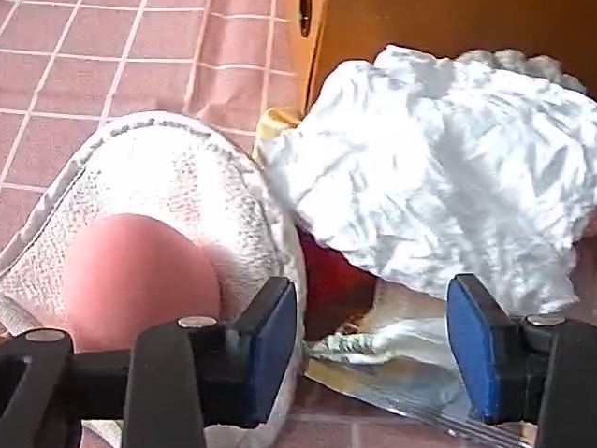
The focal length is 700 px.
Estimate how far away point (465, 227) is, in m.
0.219
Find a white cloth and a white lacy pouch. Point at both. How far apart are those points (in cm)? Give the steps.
White cloth: pixel (433, 170), depth ≈ 22.7 cm
White lacy pouch: pixel (163, 166), depth ≈ 24.7 cm
Difference across the image ≈ 9.6 cm
Depth difference = 24.7 − 22.7 = 2.0 cm
Straight-line distance = √(difference across the image² + depth difference²) = √(9.6² + 2.0²) = 9.8 cm
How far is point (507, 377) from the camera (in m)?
0.099
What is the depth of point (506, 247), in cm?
22.1
